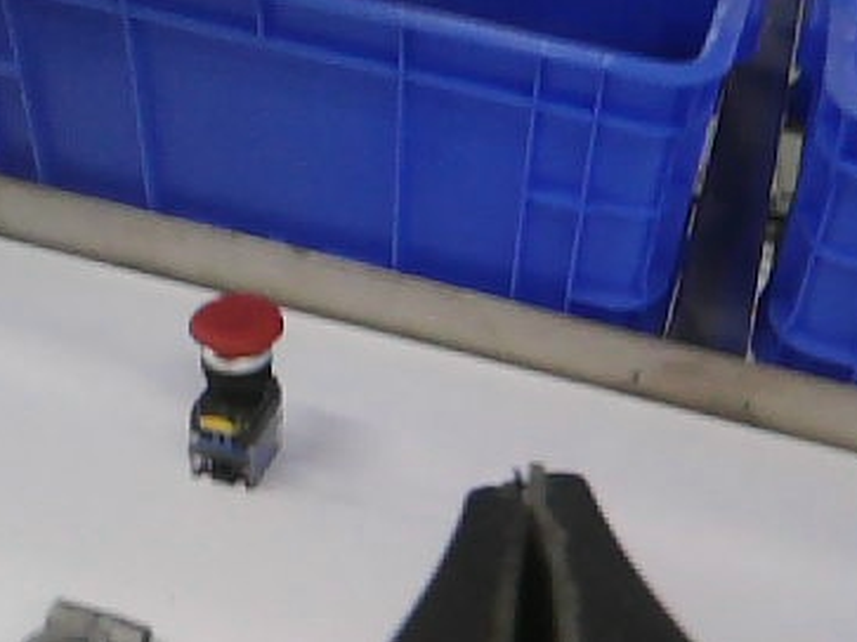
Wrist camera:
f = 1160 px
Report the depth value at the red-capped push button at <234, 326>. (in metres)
Estimated at 0.482 m.
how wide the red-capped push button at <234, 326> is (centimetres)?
Probably around 3.7 cm.
